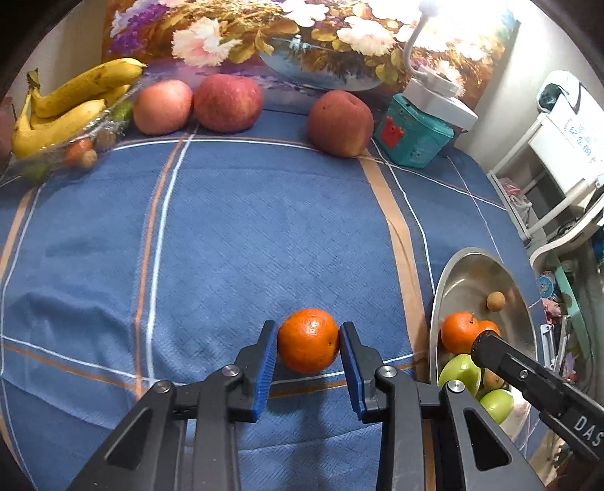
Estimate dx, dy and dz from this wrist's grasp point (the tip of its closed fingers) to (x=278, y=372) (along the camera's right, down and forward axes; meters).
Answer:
(-0.017, 0.034, 0.007)

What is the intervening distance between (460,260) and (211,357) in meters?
0.23

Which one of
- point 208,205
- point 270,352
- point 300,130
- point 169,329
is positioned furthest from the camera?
point 300,130

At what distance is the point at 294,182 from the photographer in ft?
0.67

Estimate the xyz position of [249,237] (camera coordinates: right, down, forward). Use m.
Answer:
(-0.042, -0.021, 0.170)

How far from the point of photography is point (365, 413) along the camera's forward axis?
0.07 meters

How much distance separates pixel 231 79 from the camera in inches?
7.04

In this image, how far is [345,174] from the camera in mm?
230

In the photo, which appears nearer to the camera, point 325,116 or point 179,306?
point 179,306

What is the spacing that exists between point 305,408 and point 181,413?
8.9 cm

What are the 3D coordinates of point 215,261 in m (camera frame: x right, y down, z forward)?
(-0.064, -0.003, 0.155)

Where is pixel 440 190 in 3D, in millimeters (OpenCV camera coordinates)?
(200, -111, 288)

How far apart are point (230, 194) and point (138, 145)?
14.0cm

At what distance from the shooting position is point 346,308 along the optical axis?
168 millimetres

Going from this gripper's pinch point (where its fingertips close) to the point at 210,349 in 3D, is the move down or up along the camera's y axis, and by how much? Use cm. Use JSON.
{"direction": "down", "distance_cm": 1.9}

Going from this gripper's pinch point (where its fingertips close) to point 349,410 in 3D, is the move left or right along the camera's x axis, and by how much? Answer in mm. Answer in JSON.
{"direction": "right", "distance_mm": 31}

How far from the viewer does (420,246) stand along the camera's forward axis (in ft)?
0.69

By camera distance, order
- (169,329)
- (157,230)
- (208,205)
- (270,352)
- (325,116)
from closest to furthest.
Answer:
(270,352)
(169,329)
(157,230)
(208,205)
(325,116)

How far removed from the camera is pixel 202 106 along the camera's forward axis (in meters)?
0.18

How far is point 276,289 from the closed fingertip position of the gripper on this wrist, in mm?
39

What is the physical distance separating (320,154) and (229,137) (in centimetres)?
10.3

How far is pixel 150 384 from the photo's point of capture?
10.8 cm

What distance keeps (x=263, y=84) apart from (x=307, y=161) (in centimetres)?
13.8

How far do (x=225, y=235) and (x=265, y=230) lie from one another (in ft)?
0.10

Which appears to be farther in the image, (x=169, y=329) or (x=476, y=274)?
(x=476, y=274)

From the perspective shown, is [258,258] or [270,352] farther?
[258,258]

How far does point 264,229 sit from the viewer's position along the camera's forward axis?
0.576 ft
